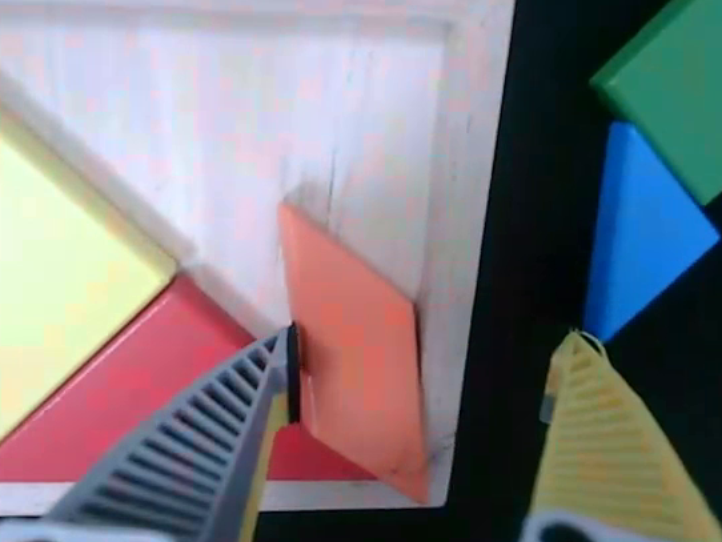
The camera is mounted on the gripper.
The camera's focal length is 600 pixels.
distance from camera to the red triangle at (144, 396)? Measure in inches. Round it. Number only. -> 5
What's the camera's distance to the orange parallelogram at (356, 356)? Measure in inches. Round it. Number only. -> 5
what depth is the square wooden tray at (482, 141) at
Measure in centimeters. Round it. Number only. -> 12
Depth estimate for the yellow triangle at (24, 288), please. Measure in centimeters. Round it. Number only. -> 11
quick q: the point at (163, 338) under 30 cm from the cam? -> yes
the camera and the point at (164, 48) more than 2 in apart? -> yes
